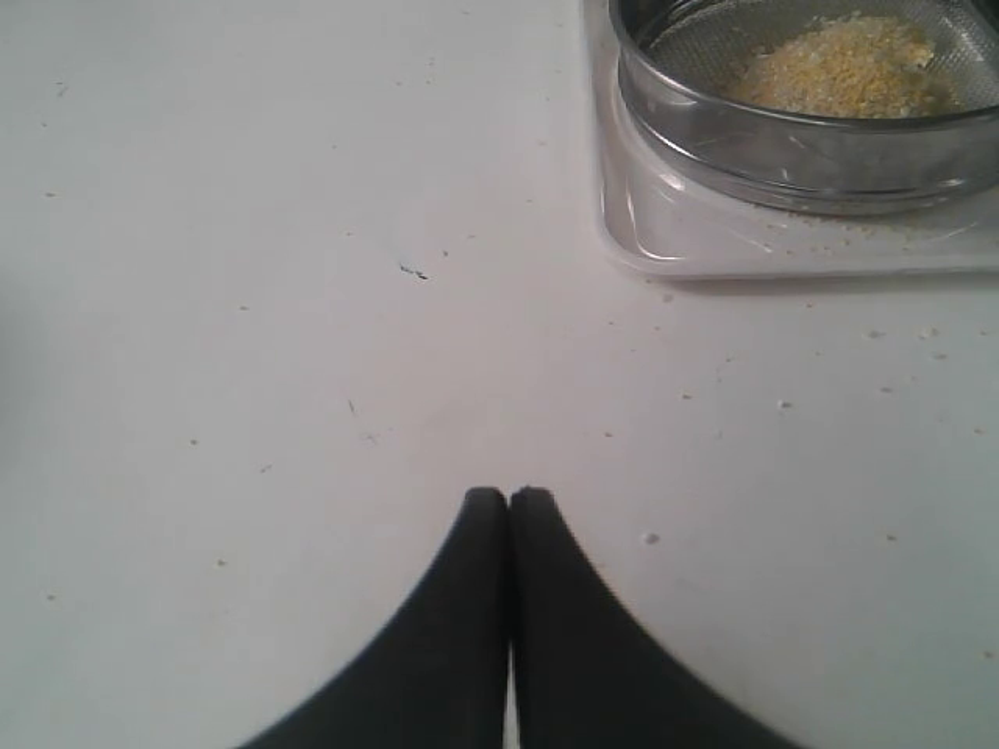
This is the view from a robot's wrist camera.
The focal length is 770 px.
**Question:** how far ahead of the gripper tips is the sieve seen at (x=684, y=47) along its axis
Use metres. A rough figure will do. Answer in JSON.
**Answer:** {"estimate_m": 0.34}

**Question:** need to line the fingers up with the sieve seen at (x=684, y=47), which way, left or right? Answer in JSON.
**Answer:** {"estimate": "right"}

